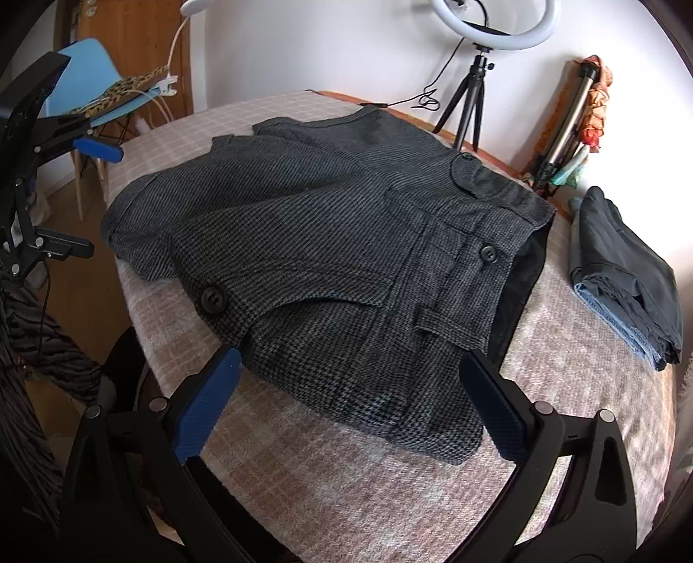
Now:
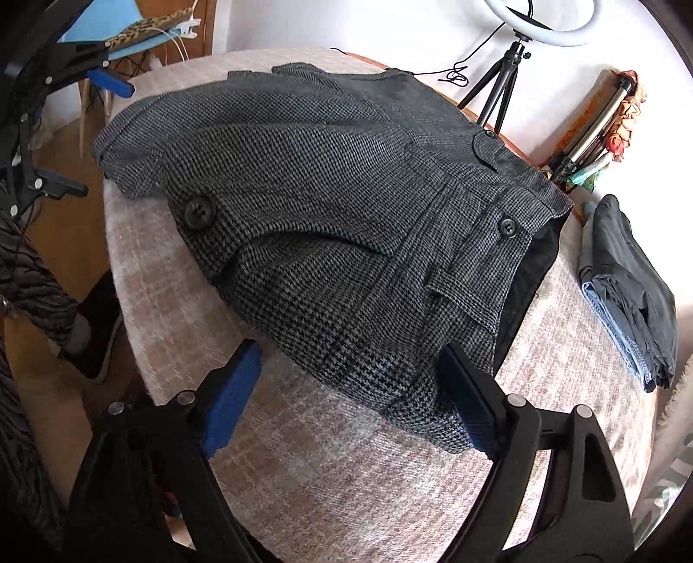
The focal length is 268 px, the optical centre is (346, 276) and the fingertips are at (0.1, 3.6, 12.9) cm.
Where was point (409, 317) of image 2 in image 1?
[402, 356]
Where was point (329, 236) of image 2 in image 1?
[324, 299]
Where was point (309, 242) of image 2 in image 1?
[308, 308]
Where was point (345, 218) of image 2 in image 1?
[337, 279]
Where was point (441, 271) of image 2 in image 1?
[427, 311]
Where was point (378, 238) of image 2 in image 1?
[367, 292]
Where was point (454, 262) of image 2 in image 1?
[439, 299]
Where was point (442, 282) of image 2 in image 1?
[429, 320]
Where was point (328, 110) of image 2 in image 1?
[310, 170]
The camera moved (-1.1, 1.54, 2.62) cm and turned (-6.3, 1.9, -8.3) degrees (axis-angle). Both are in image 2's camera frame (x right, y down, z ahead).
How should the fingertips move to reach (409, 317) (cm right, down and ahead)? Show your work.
Match in image 1: (402, 356)
Lens distortion: small
With the camera's turn undone = (402, 356) rotated by (6.3, -1.9, 8.3) degrees = (382, 331)
Shift in x = 382 - 409 = -27 px
Pixels from centre = 382 - 346 = 36 px
Depth = (focal length * move right - pixels from centre * move ahead) / shift = (268 * (-1.1) - 36 * 2.62) / (-27) = (-294.8 - 94.32) / (-27) = -389.12 / (-27) = 14.4 cm
Right of the camera ~ 3.5 cm
Down from the camera ~ 2.3 cm
Offset = (right, down, depth) - fingertips = (3.5, 2.3, 14.4) - (0.1, 3.6, 12.9) = (3.4, -1.3, 1.5) cm
Between the fingers? no
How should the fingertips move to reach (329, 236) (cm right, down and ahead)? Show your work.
Match in image 1: (324, 299)
Lens distortion: small
With the camera's turn undone = (324, 299) rotated by (6.3, -1.9, 8.3) degrees = (314, 266)
Shift in y = 266 - 236 = 30 px
Pixels from centre = 266 - 276 = -10 px
Depth = (focal length * move down - pixels from centre * move ahead) / shift = (268 * 1.54 - (-10) * 2.62) / 30 = (412.72 - (-26.2)) / 30 = 438.92 / 30 = 14.6 cm
Right of the camera = (x - centre x) * depth / focal length = (329 - 346) * 14.6 / 268 = -0.9 cm
Down from the camera = (y - centre y) * depth / focal length = (236 - 276) * 14.6 / 268 = -2.2 cm
Offset = (right, down, depth) - fingertips = (-0.9, -2.2, 14.6) - (0.1, 3.6, 12.9) = (-1.0, -5.8, 1.7) cm
Between the fingers? no
